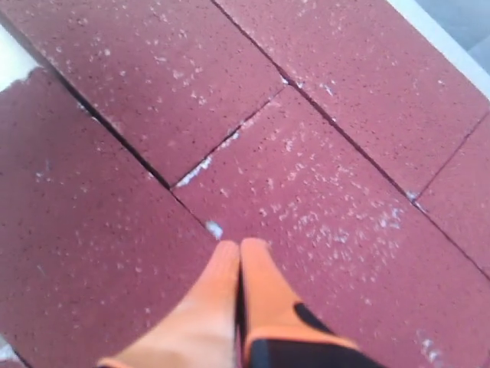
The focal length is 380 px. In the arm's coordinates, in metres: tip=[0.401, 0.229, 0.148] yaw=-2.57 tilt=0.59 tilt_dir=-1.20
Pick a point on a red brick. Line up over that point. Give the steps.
Red brick: at (373, 267)
Where the gripper would land: (213, 260)
Error right in the picture ≈ 0.106 m
Error up in the picture ≈ -0.003 m
Picture right, in the arm's axes = (cos(yaw), sin(yaw)) = (cos(-2.57), sin(-2.57)) = (-0.841, -0.541)
Picture up, in the arm's axes = (-sin(yaw), cos(yaw)) = (0.541, -0.841)
Move = error right · picture right + error up · picture up = 0.106 · (-0.841, -0.541) + (-0.003) · (0.541, -0.841) = (-0.091, -0.055) m
Target = tip + move = (0.401, 0.229) + (-0.091, -0.055) = (0.310, 0.174) m
Length of the move = √((-0.091)² + (-0.055)²) = 0.106 m
Already lined up (within 0.02 m)? 0.106 ≥ 0.02, so no
